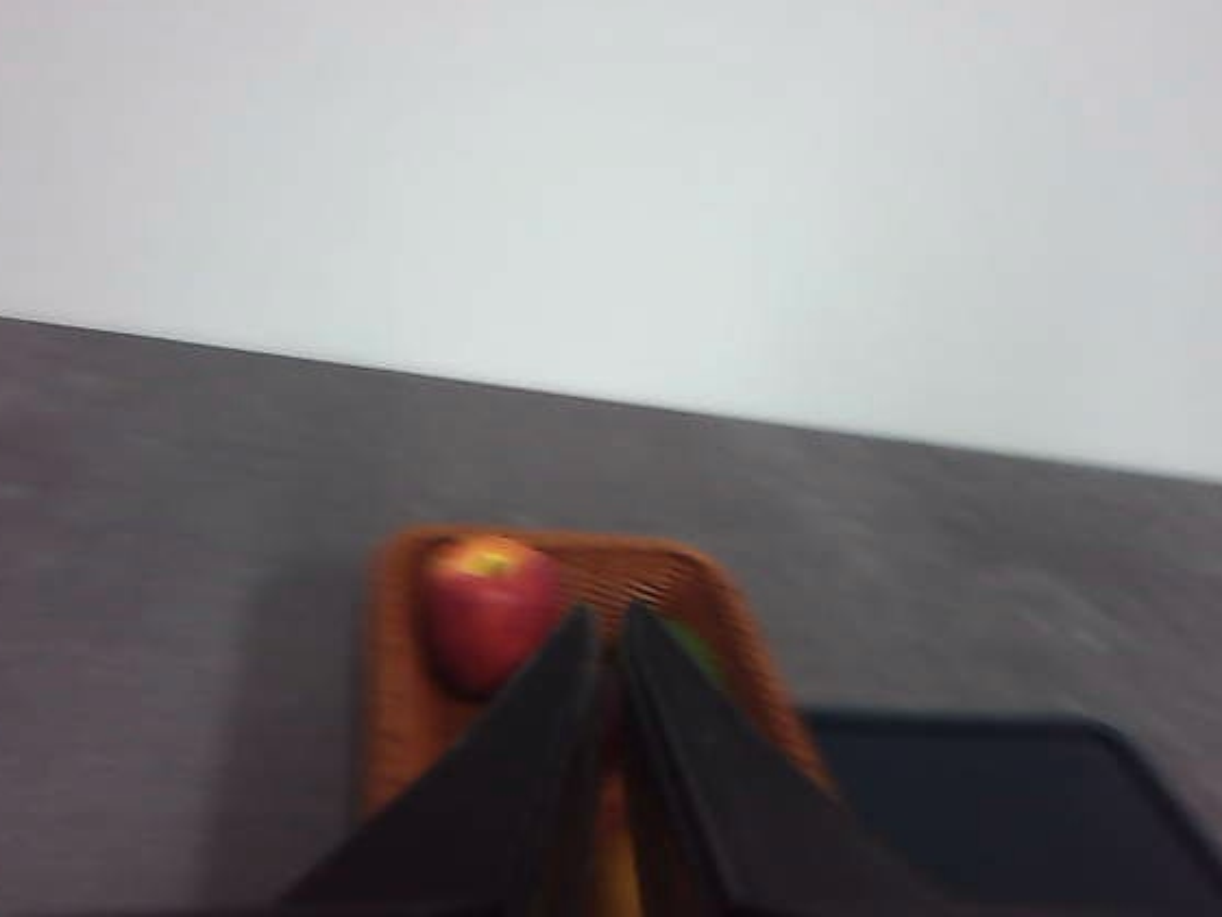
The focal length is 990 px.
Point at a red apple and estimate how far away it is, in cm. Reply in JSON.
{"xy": [489, 610], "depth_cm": 46.0}
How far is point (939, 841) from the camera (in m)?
0.499
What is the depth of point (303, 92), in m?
0.674
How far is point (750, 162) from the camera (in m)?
0.761
